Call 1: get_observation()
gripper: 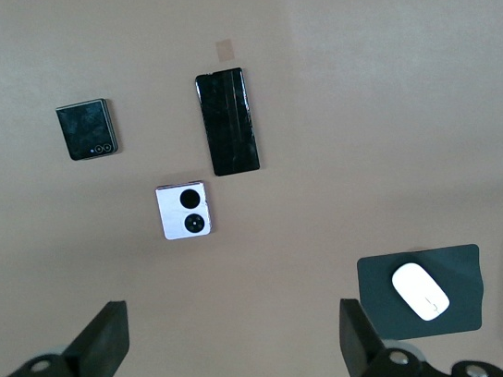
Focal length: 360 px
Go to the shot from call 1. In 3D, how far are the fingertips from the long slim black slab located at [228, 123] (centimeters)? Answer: 40.6
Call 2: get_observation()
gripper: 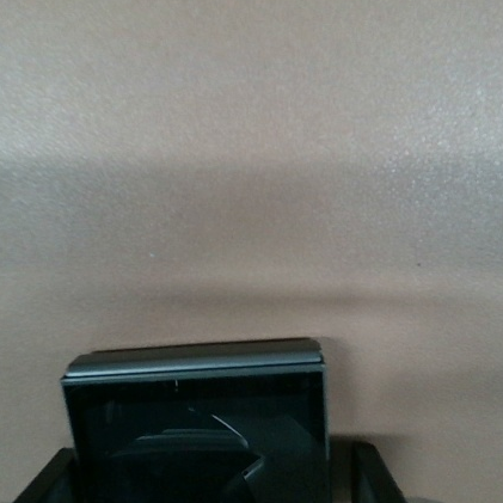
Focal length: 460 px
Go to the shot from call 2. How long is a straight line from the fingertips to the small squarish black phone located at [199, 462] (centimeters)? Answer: 3.9
